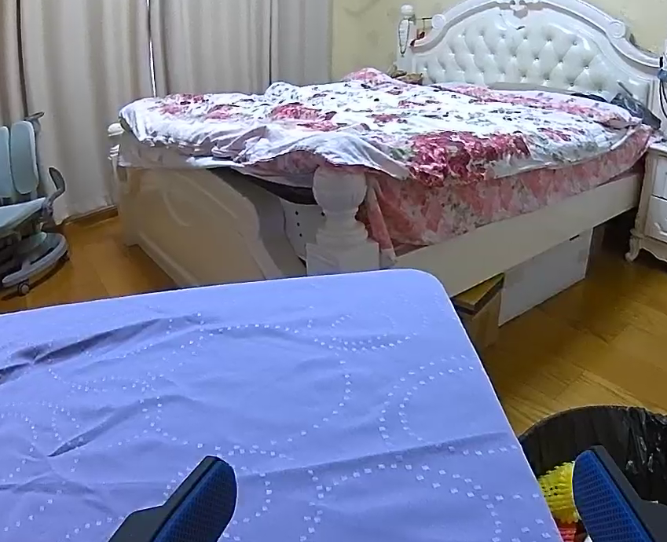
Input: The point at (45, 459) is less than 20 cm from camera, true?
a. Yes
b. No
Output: b
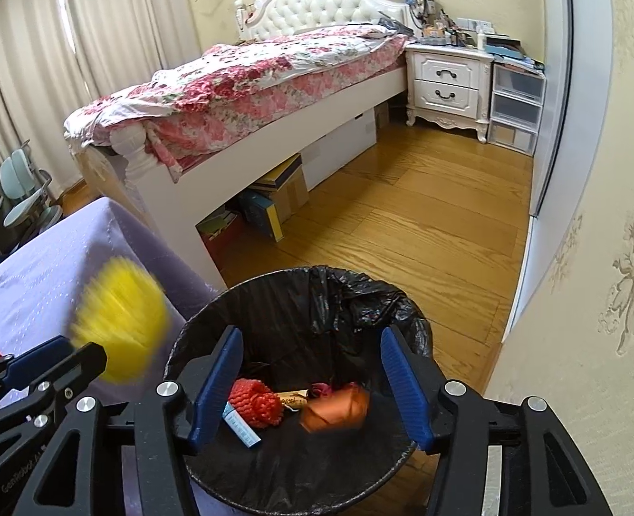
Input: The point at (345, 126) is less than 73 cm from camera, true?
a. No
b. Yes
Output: a
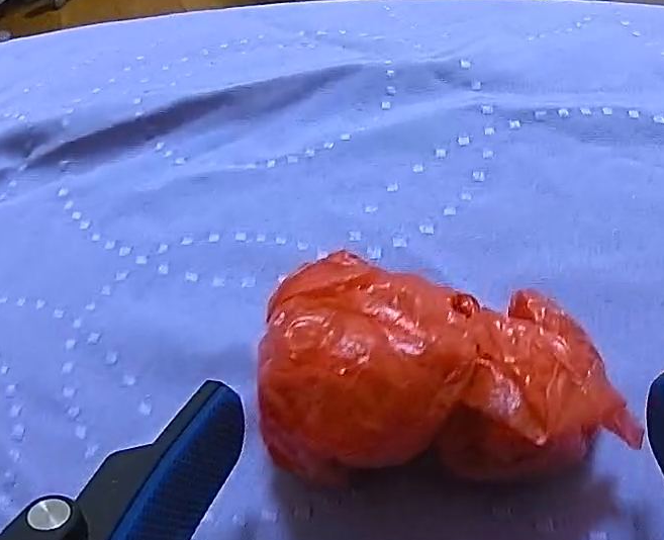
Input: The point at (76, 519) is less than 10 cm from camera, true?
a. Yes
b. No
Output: a
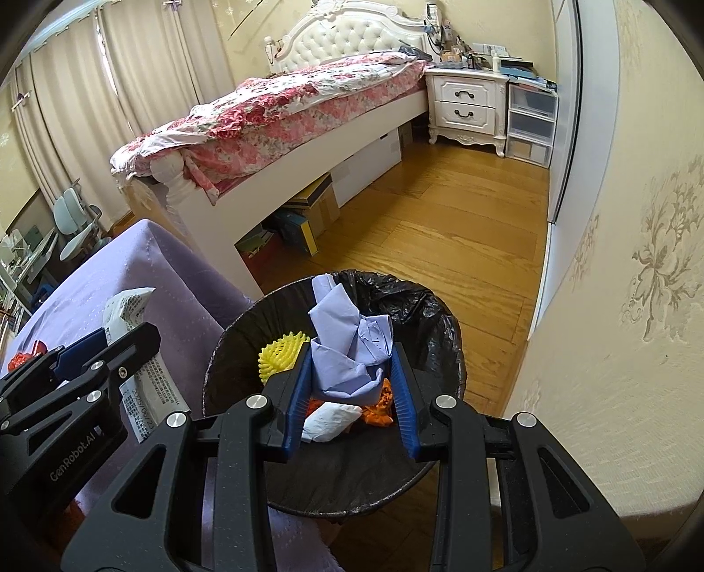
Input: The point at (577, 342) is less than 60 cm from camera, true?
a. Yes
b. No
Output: a
